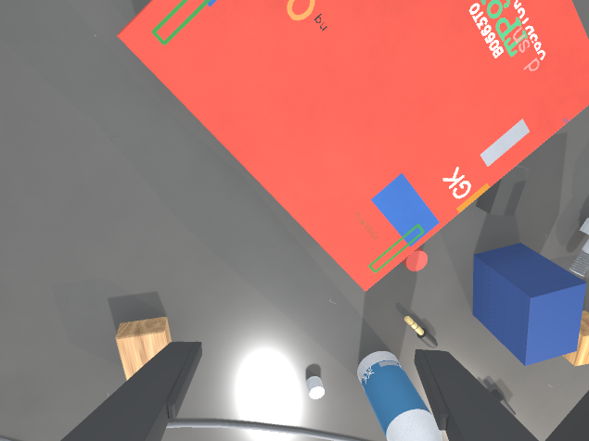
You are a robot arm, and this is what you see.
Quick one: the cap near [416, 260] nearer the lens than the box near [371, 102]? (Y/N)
N
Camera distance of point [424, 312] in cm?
44.1 cm
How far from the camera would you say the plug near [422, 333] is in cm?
43.9 cm
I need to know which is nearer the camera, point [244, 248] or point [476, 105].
point [476, 105]
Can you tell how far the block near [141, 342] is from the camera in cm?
36.1 cm
